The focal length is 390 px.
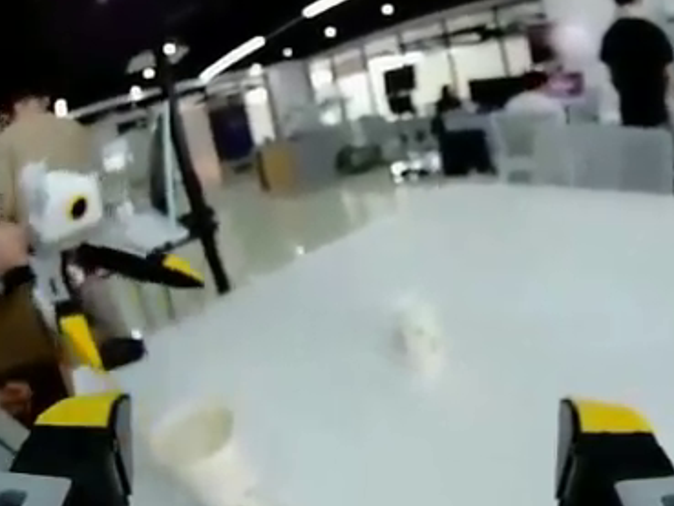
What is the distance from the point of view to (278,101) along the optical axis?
5.296 meters

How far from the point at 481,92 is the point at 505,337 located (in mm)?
5251

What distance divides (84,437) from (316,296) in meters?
0.607

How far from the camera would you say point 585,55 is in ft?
7.539

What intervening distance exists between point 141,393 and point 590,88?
10.890ft

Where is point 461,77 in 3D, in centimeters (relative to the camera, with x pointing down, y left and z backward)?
(-256.1, -182.8, -507.5)

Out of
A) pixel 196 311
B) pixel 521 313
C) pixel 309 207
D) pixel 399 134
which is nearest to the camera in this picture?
pixel 521 313

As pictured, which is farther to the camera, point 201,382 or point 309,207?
point 309,207

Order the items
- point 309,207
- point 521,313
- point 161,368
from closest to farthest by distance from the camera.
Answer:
point 521,313 < point 161,368 < point 309,207

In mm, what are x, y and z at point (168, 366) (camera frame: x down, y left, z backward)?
(178, 260, -545)

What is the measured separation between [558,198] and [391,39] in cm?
508.0

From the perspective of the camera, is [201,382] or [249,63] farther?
[249,63]

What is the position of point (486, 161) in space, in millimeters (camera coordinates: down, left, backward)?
(-1068, -1776, -4265)

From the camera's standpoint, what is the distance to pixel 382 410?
0.391 meters

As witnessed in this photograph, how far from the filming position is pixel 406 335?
1.407 feet

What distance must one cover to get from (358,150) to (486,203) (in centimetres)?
473.8

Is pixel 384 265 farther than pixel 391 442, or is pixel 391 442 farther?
pixel 384 265

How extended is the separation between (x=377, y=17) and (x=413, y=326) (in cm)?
572.4

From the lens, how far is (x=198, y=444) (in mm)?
268

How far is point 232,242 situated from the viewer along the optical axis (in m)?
4.071

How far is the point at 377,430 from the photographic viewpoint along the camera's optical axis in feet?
1.194

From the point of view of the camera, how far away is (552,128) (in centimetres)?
97.9

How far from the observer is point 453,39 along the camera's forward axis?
4881mm
